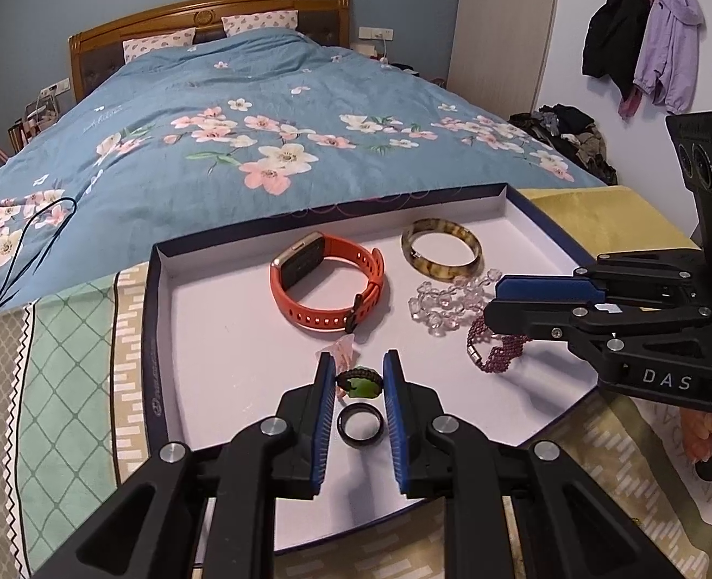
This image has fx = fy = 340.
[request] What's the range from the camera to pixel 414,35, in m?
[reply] 1.863 metres
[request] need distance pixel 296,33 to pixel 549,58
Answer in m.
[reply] 1.427 metres
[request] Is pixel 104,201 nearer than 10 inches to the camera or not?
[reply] No
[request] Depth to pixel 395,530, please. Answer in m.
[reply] 0.118 metres
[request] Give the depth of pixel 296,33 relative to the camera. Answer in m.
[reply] 1.394 metres
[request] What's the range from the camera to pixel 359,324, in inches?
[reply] 7.7 inches
